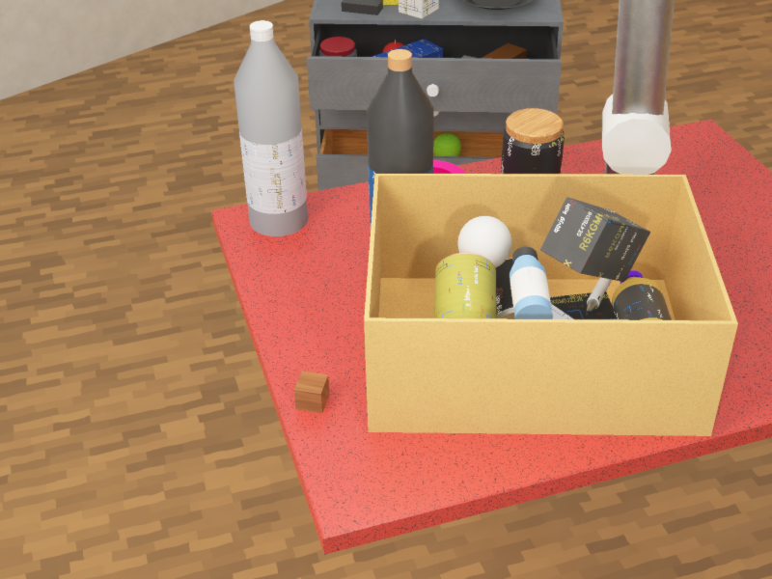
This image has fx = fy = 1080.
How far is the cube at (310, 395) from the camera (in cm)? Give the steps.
True size ≈ 4.6 cm
Edges: (309, 411), (314, 373)
Apparent size = √((314 − 309)² + (411 − 373)²) = 38 px
Distance from the camera = focal length × true size ÷ apparent size = 1080 × 4.6 ÷ 38 = 130.7 cm
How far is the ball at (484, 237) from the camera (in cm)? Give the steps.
True size ≈ 6.5 cm
Edges: (461, 228), (511, 248)
Apparent size = √((511 − 461)² + (248 − 228)²) = 54 px
Distance from the camera = focal length × true size ÷ apparent size = 1080 × 6.5 ÷ 54 = 130.0 cm
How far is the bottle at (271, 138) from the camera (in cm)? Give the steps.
True size ≈ 31.8 cm
Edges: (259, 21), (281, 236)
Apparent size = √((281 − 259)² + (236 − 21)²) = 216 px
Distance from the camera = focal length × true size ÷ apparent size = 1080 × 31.8 ÷ 216 = 159.0 cm
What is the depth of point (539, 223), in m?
1.441
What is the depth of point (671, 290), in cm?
144.8
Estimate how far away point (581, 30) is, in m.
4.165
